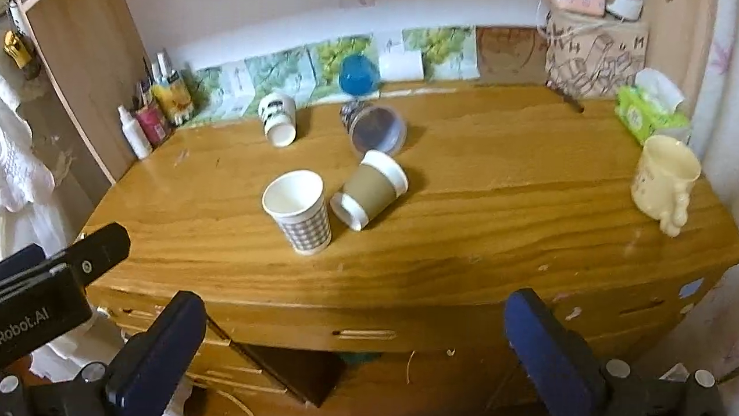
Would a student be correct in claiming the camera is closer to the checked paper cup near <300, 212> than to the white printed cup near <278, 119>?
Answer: yes
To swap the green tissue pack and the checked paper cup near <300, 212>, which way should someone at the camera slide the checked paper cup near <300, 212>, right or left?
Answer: right
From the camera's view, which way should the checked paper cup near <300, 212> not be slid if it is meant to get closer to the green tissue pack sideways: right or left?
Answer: left
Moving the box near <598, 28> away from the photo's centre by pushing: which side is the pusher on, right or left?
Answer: left
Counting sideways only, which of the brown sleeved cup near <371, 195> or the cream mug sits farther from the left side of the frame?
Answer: the cream mug
